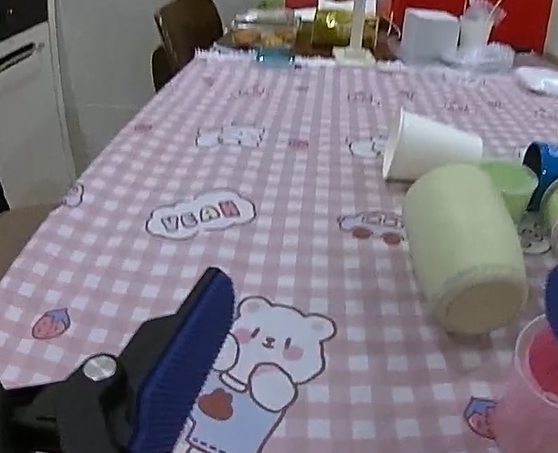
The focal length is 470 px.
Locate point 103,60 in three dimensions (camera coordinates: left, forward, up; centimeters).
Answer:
(59.9, 139.0, 50.5)

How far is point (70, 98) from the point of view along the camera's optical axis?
148.1 cm

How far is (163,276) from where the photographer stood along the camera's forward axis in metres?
0.339

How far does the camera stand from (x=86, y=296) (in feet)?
1.039

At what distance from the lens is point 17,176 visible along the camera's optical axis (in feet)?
4.250

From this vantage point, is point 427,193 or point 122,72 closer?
point 427,193

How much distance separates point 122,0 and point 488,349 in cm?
140.1

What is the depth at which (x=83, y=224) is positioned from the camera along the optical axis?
0.384 meters

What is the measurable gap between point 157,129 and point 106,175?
0.113 m

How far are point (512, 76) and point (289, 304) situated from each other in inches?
27.68

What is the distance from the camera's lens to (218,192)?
430 millimetres

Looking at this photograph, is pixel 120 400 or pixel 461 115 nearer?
pixel 120 400

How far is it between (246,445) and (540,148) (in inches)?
14.03

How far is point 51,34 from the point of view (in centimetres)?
132.3

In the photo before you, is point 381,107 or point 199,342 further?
point 381,107

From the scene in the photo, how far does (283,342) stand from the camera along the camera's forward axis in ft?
0.960

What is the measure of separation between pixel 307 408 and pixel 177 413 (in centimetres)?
18.0

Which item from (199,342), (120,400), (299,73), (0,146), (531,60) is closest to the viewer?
(120,400)

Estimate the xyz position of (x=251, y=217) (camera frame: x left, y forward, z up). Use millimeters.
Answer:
(24, 405, 8)

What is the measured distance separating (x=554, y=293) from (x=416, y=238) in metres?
0.206

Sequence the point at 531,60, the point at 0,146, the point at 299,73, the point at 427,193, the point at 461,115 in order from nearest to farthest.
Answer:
the point at 427,193 → the point at 461,115 → the point at 299,73 → the point at 531,60 → the point at 0,146

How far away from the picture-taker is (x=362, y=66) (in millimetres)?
768

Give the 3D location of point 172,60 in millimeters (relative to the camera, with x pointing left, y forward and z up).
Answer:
(200, 783, 284)
